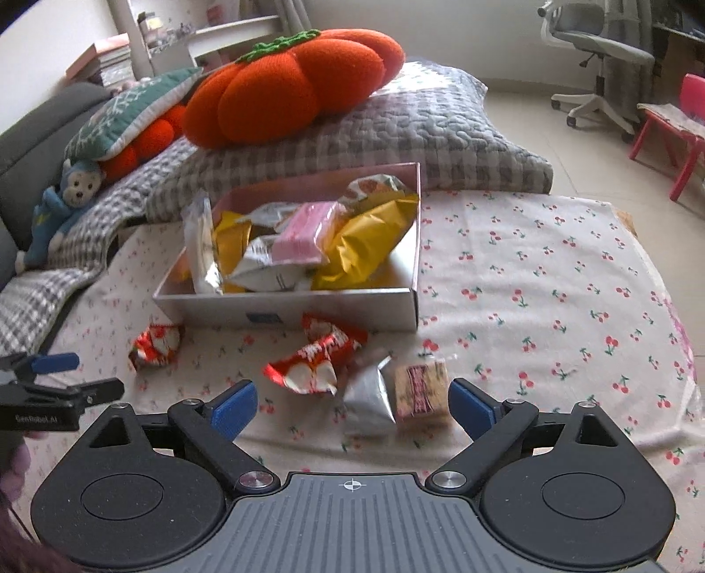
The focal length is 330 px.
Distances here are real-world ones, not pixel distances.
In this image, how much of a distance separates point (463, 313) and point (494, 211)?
0.149 m

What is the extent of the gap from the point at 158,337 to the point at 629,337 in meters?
0.421

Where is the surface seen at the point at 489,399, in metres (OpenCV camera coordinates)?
(0.046, 0.033, 0.102)

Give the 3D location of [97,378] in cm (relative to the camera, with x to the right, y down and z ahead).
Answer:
(-30.6, 8.9, 29.7)

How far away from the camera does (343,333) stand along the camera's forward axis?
0.775 ft

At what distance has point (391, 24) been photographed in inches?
58.10

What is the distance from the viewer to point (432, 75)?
56.0cm

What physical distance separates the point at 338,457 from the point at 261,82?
419 mm

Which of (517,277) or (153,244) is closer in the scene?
(517,277)

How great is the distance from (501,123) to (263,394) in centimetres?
159.5

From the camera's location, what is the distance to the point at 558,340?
8.55 inches

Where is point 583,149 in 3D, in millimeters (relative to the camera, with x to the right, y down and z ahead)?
(972, -653, 1027)

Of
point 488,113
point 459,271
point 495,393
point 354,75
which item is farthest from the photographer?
point 488,113

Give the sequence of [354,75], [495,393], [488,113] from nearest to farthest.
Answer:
[495,393] → [354,75] → [488,113]

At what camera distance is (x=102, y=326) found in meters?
0.359

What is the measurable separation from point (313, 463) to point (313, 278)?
5.39 inches

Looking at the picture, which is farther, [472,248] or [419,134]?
[419,134]

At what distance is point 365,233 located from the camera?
26.1 cm

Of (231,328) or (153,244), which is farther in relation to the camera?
(153,244)

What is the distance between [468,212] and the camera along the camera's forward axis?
334 mm

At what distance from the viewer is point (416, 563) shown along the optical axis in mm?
36

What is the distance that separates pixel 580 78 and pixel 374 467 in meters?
2.446

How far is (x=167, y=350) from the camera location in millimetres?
281
